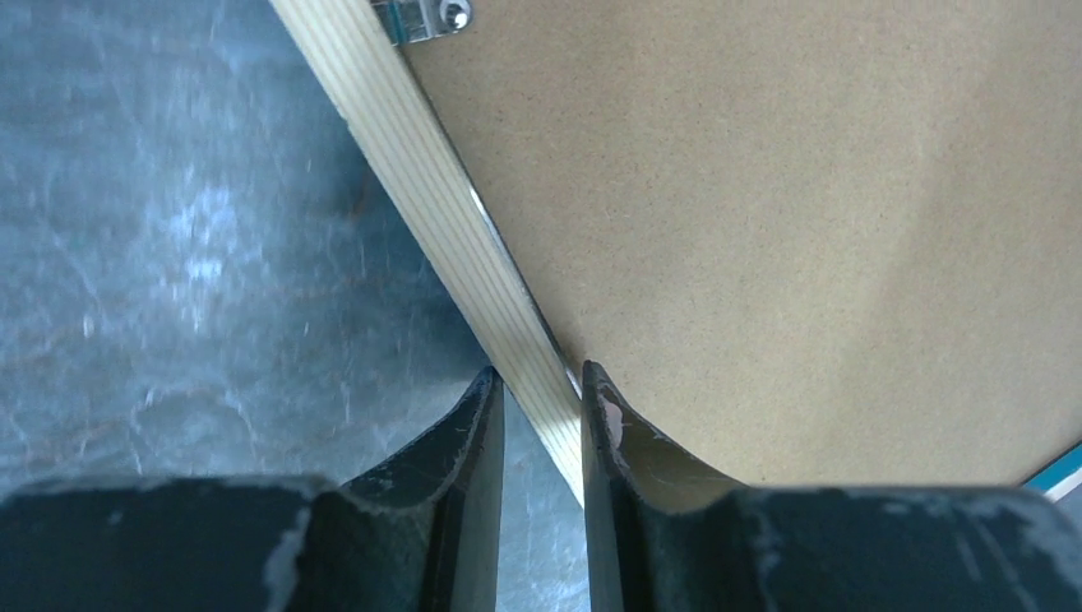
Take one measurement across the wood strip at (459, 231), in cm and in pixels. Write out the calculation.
Physical span ≈ 1.6 cm
Opposite edges: (425, 252), (486, 215)
Span in pixels = √((486 - 425)² + (252 - 215)²) = 71 px
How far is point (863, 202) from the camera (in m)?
0.171
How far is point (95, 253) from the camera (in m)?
0.112
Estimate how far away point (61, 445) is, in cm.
12.4
